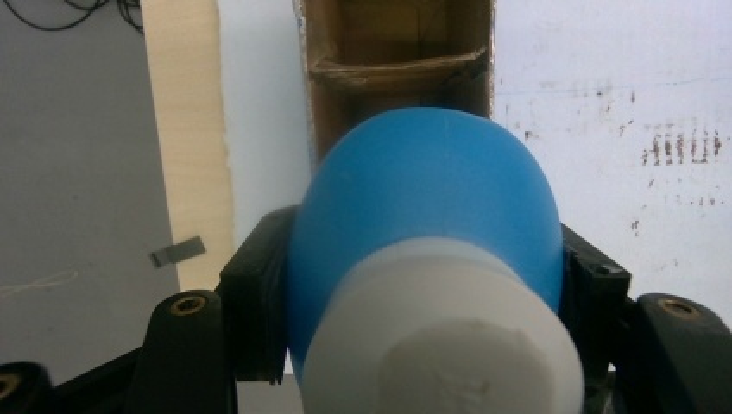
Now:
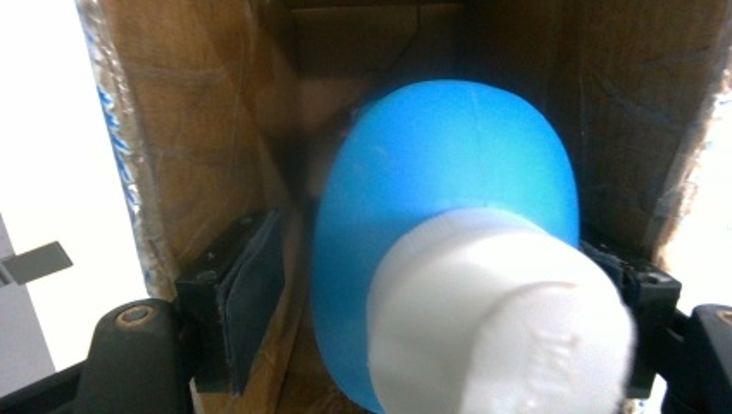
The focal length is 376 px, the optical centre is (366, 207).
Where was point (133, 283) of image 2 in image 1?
hidden
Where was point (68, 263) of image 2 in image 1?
[203, 250]
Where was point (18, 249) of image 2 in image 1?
[175, 240]
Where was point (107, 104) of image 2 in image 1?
[311, 145]
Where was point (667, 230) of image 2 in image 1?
moved
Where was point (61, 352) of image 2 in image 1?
hidden
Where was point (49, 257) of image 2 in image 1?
[193, 246]
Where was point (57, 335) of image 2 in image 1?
hidden
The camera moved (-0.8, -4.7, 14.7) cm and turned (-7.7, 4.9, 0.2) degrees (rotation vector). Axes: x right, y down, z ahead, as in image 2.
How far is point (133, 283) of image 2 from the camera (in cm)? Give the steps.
Match in image 1: hidden, so can't triangulate
Estimated depth ≈ 27.1 cm
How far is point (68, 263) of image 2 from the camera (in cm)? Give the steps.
Match in image 1: (203, 250)
Lens distortion: small
Without the rotation = (203, 250) rotated by (7.7, -4.9, -0.2) degrees = (165, 201)
Disparity in x = 165 − 68 = 97 px
Pixels from centre = 165 − 366 = -201 px
Depth = (focal length × move right − pixels from centre × move ahead) ÷ disparity = (376 × (-0.8) − (-201) × 14.7) ÷ 97 = (-300.8 − (-2954.7)) ÷ 97 = 2653.9 ÷ 97 = 27.4 cm
